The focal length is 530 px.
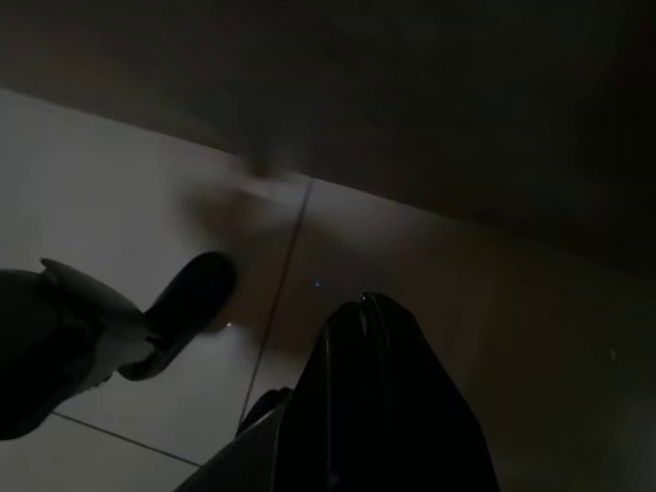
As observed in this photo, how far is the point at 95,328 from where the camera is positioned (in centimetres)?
35.6

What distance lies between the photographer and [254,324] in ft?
2.063

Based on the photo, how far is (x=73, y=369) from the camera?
13.47 inches

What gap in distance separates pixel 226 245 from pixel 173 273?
7.5 centimetres

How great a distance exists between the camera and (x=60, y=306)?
13.58 inches

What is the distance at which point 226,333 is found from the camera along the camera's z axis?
2.074ft

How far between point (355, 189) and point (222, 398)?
0.296 m

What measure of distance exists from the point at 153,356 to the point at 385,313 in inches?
19.49

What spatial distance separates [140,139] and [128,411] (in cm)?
33.6

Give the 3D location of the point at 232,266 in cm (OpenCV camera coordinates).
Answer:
(-11.3, 2.3, 62.7)

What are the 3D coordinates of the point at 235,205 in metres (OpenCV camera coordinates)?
(-0.111, -0.050, 0.630)

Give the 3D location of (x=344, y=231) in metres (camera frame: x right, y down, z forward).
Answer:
(0.019, -0.019, 0.613)

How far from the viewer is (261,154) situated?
555 mm

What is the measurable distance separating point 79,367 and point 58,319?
35mm

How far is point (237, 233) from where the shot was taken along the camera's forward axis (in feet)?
2.070

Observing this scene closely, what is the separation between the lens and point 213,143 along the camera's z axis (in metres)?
0.588

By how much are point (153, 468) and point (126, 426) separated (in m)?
0.062

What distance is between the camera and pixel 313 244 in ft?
2.024
